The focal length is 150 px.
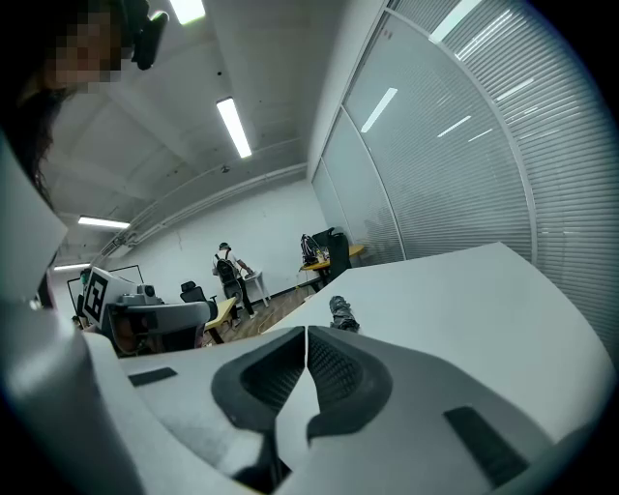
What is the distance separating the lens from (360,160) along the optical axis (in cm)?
142.5

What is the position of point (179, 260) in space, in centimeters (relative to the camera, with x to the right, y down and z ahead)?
(-337.3, 28.3, 302.8)

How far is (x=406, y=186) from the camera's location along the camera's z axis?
3.306 feet

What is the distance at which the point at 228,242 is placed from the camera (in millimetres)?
3257

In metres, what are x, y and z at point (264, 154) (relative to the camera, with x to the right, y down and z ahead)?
(-1.046, -2.178, 2.917)

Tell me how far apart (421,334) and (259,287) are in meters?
3.026

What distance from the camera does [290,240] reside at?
3455mm

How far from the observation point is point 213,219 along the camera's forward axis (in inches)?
126.46

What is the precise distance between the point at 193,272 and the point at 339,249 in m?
3.718

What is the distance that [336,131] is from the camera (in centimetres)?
157.8

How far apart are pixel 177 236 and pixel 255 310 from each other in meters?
2.832

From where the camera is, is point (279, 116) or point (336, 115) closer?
point (336, 115)

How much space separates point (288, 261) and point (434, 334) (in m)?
3.278

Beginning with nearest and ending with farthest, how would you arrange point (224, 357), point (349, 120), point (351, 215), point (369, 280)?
1. point (224, 357)
2. point (369, 280)
3. point (349, 120)
4. point (351, 215)

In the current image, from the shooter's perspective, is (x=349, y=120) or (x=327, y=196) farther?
(x=327, y=196)

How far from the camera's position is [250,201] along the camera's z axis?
11.028 ft

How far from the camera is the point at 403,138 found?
825mm
